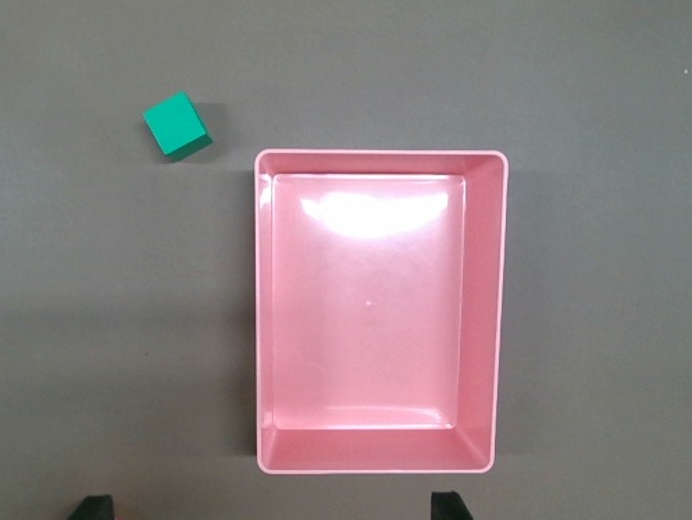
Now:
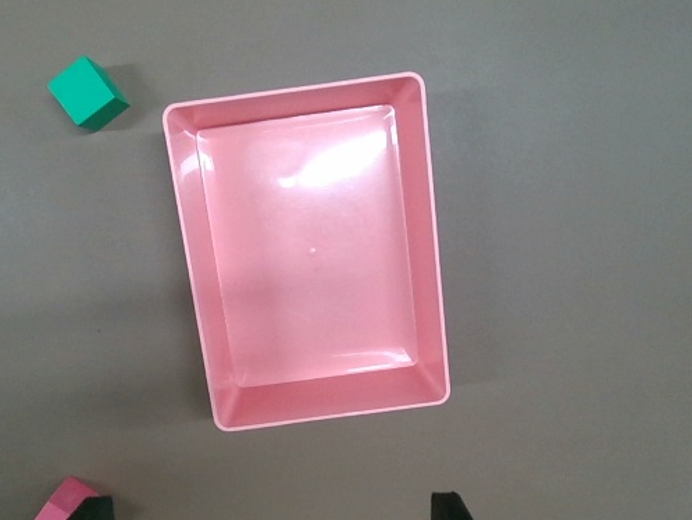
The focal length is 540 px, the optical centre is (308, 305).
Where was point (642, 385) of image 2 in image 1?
[672, 478]
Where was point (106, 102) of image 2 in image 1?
[196, 136]
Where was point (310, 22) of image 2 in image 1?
[397, 89]
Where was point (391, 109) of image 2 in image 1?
[463, 179]
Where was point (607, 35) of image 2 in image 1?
[674, 139]
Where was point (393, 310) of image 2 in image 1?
[439, 372]
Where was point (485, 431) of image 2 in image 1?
[513, 504]
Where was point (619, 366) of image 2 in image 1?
[651, 455]
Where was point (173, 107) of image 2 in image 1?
[266, 152]
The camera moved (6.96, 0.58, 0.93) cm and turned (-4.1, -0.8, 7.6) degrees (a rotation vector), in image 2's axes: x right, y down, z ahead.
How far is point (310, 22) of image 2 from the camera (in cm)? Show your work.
In image 1: (397, 89)
Lens distortion: small
Corrected for the turn = (397, 89) rotated by (4.1, 0.8, -7.6) degrees = (375, 31)
Disparity in x = 375 − 310 = 65 px
Pixels from centre = 375 − 308 = 67 px
Depth = (focal length × move right − pixels from centre × move ahead) / disparity = (540 × 6.96 − 67 × 0.93) / 65 = (3758.4 − 62.31) / 65 = 3696.09 / 65 = 56.9 cm
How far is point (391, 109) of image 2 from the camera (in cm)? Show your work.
In image 1: (463, 179)
Lens distortion: small
Corrected for the turn = (463, 179) rotated by (4.1, 0.8, -7.6) degrees = (453, 116)
Disparity in x = 453 − 391 = 62 px
Pixels from centre = 453 − 308 = 145 px
Depth = (focal length × move right − pixels from centre × move ahead) / disparity = (540 × 6.96 − 145 × 0.93) / 62 = (3758.4 − 134.85) / 62 = 3623.55 / 62 = 58.4 cm
